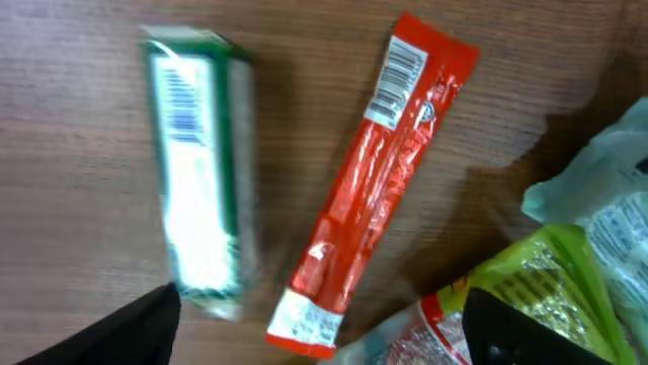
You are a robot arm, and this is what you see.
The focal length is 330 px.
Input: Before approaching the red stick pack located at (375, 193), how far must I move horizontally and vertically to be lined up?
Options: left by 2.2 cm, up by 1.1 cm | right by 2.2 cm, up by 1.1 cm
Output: right by 2.2 cm, up by 1.1 cm
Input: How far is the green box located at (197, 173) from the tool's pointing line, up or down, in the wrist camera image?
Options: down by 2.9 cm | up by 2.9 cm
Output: up by 2.9 cm
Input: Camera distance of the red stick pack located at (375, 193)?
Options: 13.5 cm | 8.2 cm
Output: 13.5 cm
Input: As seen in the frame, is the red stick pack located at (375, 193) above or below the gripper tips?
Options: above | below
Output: above
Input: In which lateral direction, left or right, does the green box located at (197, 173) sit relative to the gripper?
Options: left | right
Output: left
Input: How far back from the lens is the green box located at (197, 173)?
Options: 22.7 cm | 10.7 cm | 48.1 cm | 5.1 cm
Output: 10.7 cm
